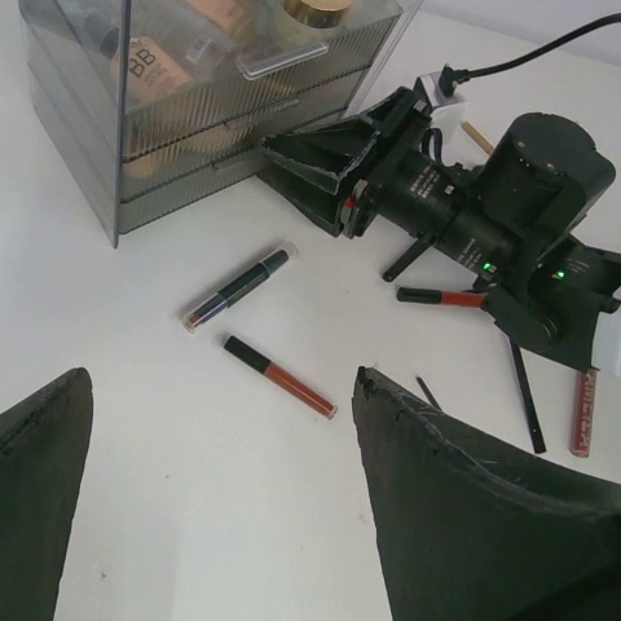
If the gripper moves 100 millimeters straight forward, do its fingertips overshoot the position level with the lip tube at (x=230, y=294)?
no

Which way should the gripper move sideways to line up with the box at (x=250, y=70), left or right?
right

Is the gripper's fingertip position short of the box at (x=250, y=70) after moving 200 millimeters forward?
yes

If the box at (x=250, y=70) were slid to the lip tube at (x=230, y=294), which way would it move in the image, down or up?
down

